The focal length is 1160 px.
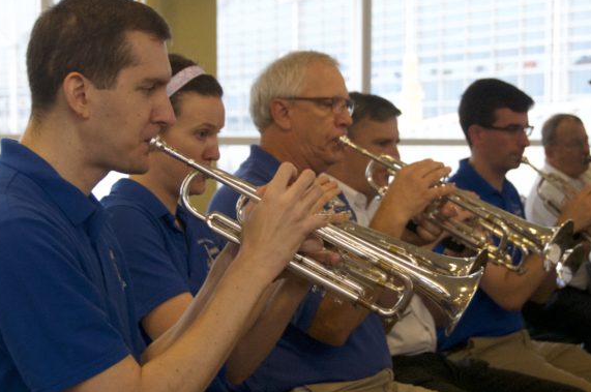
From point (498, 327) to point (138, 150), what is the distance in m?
2.36

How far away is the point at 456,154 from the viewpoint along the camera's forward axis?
10141mm

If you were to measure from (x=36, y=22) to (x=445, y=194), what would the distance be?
74.2 inches

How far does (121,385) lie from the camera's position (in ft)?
6.10

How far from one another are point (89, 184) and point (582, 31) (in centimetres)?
907

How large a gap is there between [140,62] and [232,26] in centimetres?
773

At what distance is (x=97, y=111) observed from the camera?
2058 millimetres

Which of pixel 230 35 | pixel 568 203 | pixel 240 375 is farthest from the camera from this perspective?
pixel 230 35

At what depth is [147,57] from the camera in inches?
82.2

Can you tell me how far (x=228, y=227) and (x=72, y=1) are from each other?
660 millimetres

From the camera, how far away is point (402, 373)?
12.1 feet

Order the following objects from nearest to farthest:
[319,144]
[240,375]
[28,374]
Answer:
[28,374] → [240,375] → [319,144]

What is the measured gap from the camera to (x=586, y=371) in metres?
4.27

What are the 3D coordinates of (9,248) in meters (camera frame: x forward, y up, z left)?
(1.85, -0.08, 0.45)

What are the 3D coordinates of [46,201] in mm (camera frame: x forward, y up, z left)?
(2000, -9, 423)

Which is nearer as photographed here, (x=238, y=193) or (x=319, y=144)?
(x=238, y=193)

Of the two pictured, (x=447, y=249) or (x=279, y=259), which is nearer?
(x=279, y=259)

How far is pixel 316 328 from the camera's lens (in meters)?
3.06

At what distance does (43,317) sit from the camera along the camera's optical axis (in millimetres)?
1833

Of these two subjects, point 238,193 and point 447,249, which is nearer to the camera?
point 238,193

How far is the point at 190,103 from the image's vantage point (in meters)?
2.95

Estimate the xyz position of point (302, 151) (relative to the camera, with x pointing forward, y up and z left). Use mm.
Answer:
(3492, 133, -22)

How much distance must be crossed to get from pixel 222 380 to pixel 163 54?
0.87 m
